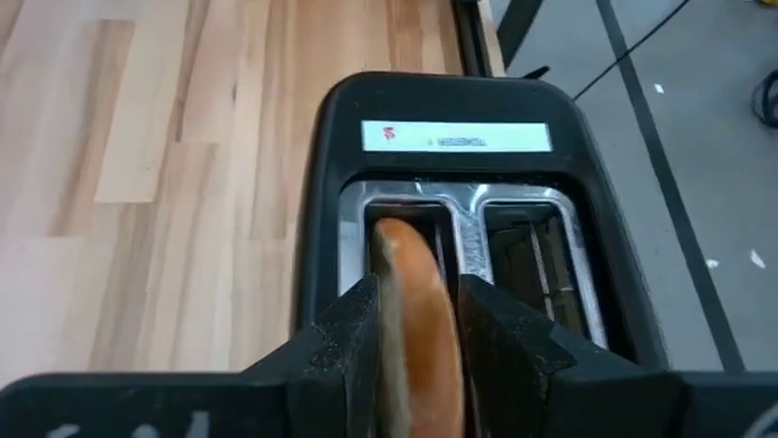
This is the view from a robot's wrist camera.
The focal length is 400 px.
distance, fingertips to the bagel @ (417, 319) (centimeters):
1
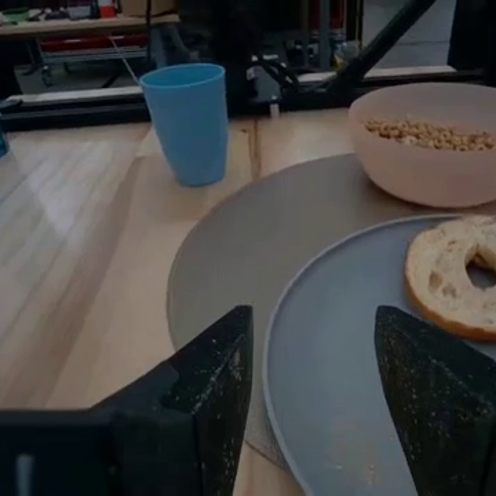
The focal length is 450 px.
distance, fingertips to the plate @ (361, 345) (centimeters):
16
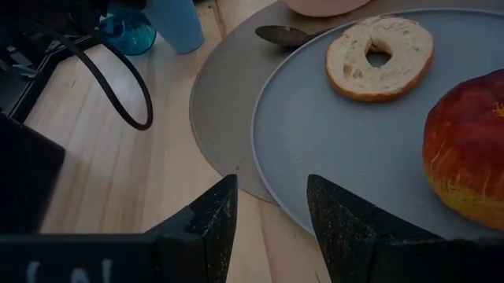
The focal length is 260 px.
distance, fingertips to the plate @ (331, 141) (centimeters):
13
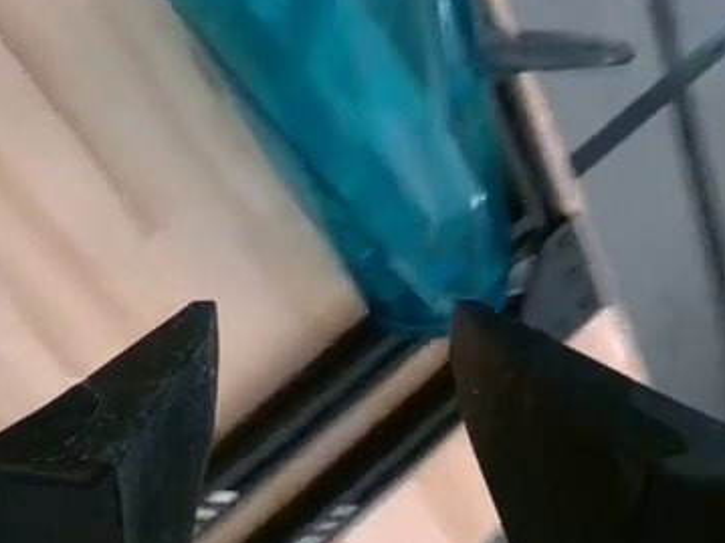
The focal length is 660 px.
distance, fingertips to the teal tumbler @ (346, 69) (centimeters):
11
